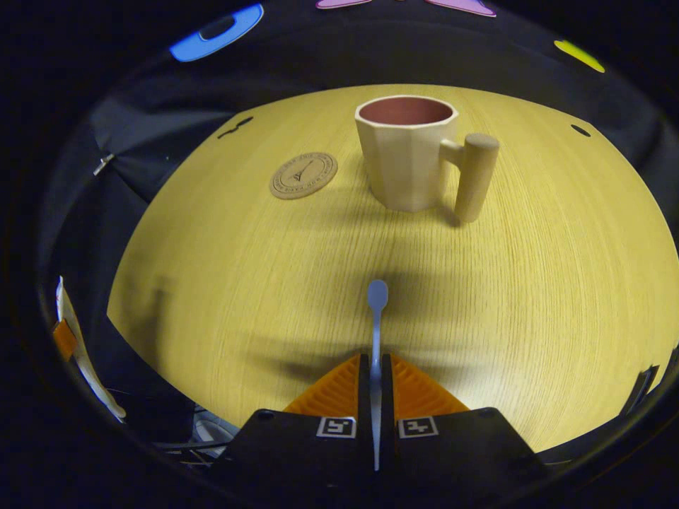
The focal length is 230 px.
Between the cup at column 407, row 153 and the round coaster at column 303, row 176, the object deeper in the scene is the round coaster.
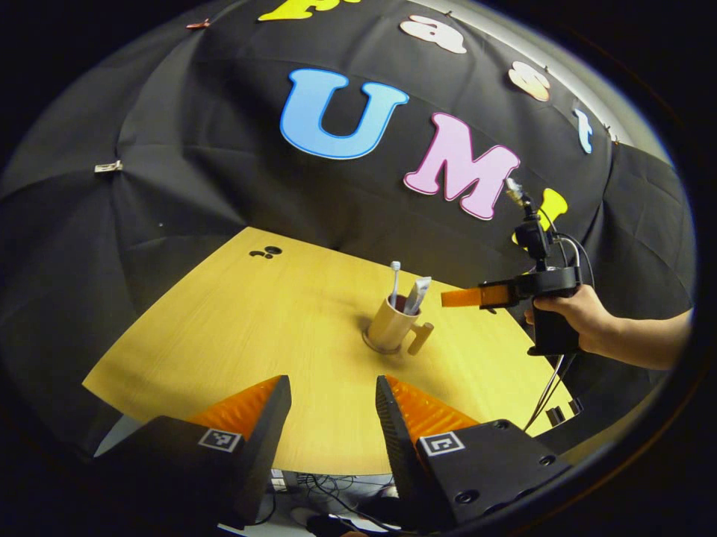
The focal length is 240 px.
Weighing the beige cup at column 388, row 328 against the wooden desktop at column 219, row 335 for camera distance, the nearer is the wooden desktop.
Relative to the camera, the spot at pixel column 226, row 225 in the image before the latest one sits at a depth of 27.4 centimeters.
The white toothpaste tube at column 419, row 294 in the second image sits 43.5 centimeters from the camera.
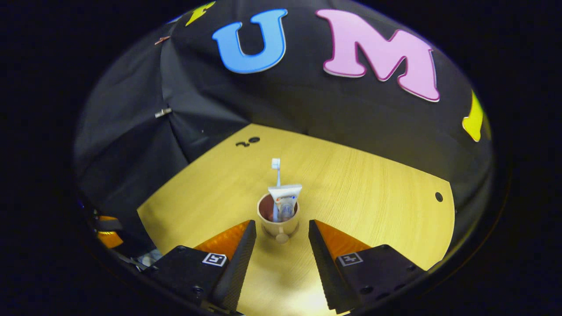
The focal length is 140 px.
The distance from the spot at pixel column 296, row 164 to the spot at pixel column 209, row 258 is 44.1 centimeters.
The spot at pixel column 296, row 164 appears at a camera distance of 48.8 centimeters.
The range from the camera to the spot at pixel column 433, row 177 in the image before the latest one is 66.7 centimeters.
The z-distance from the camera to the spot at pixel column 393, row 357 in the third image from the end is 13.2 centimeters.
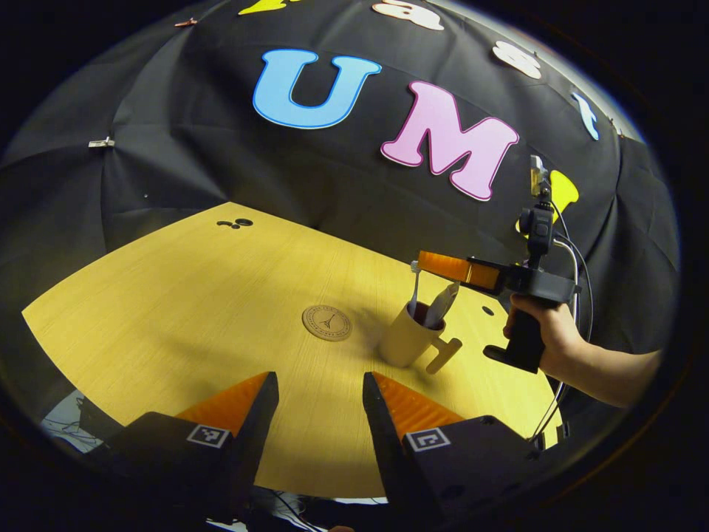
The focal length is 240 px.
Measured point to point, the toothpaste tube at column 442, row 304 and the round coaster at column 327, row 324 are 20.2 centimeters apart.
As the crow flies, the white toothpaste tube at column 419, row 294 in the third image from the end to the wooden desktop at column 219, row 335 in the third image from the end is 36.7 centimeters.
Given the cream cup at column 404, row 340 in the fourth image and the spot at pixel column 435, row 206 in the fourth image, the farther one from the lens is the spot at pixel column 435, row 206 in the fourth image.
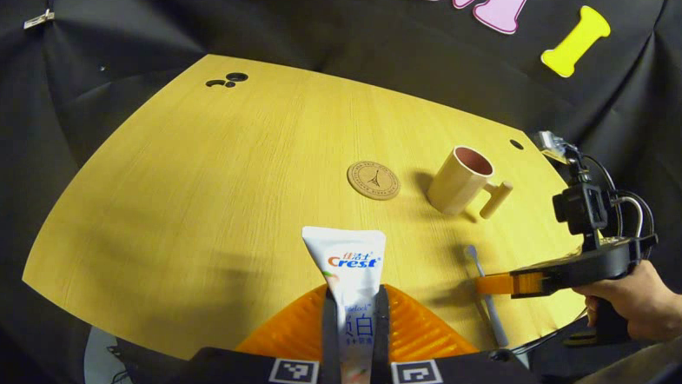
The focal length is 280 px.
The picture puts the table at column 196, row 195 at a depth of 33.7 centimeters.
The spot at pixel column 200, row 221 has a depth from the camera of 31.4 centimeters.
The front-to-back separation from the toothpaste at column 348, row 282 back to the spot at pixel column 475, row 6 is 35.2 centimeters.
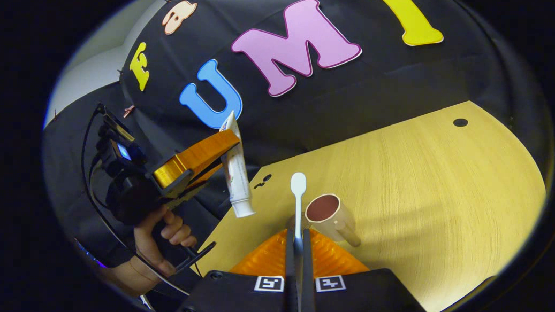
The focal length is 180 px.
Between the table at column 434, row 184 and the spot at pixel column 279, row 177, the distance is 56.4 centimeters.
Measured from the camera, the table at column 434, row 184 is 25.7 centimeters away.
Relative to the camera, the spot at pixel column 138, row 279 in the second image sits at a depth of 51.0 centimeters.
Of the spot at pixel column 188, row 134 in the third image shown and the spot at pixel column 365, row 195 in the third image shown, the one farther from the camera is the spot at pixel column 188, row 134 in the third image shown.
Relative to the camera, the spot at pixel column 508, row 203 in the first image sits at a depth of 18.1 centimeters.
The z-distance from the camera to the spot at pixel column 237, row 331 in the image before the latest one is 23.5 centimeters.
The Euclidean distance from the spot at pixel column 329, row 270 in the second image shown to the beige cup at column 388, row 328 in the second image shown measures 32.6 centimeters.
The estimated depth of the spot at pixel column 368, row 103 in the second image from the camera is 51.5 centimeters.
